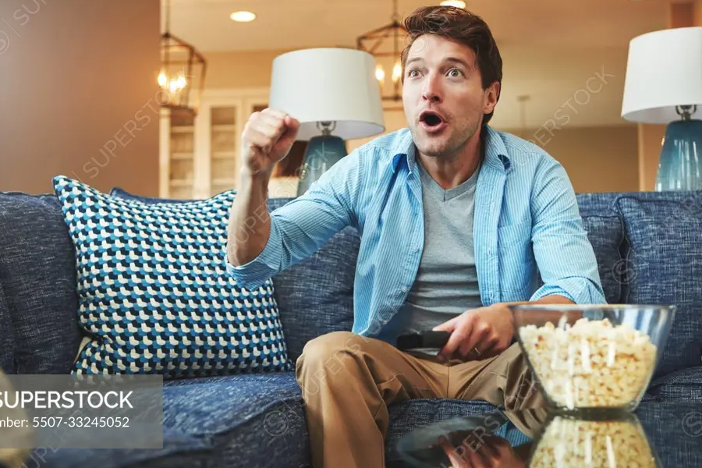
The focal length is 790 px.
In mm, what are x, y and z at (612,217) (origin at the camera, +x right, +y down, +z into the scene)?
(677, -43, 2052)

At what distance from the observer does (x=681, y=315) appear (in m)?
1.91

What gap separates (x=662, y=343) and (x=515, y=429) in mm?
223

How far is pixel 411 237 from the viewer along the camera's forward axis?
1.67m

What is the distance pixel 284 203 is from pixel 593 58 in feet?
19.4

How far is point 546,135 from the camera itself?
35.0ft

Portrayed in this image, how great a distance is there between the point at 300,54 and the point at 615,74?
5870 millimetres

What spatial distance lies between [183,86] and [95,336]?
3.42 meters

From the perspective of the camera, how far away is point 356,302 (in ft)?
5.65

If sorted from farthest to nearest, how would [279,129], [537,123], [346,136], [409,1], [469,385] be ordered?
[537,123]
[409,1]
[346,136]
[469,385]
[279,129]

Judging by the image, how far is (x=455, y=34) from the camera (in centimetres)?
170

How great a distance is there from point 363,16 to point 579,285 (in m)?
4.93

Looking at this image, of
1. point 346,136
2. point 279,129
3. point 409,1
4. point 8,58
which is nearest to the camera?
point 279,129

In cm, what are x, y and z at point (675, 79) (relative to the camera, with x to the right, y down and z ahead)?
(102, -49, 250)

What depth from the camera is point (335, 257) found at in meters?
1.99

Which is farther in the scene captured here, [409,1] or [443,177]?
[409,1]

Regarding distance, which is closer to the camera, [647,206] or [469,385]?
[469,385]

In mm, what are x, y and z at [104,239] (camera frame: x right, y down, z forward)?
(-501, 10, 1594)

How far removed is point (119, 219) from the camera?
164 centimetres

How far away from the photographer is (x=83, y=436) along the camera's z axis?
0.99 meters

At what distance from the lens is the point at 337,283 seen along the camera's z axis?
197 cm

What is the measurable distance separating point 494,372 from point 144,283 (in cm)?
71

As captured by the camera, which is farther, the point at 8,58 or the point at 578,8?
the point at 578,8
